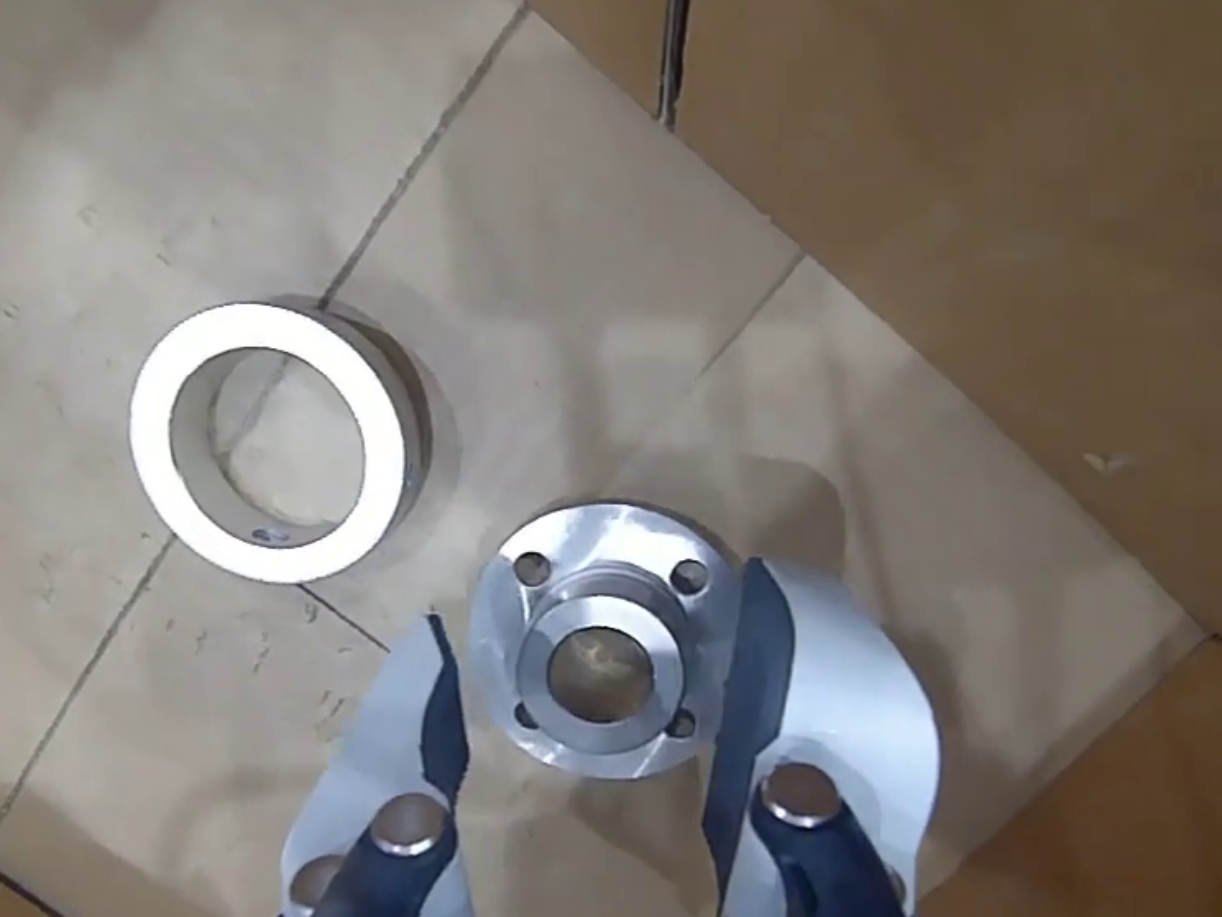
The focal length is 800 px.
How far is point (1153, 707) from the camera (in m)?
0.161
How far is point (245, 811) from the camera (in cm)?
17.9
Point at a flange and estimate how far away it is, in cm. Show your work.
Position in the image: (603, 618)
Edges: (577, 772), (621, 503)
Size in the image = sqrt((621 - 577)^2 + (772 - 503)^2) = 273 px
Physical size: about 5.5 cm
Distance from the camera = focal length * physical size / size in the image = 800 * 5.5 / 273 = 16.1 cm
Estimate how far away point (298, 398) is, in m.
0.152
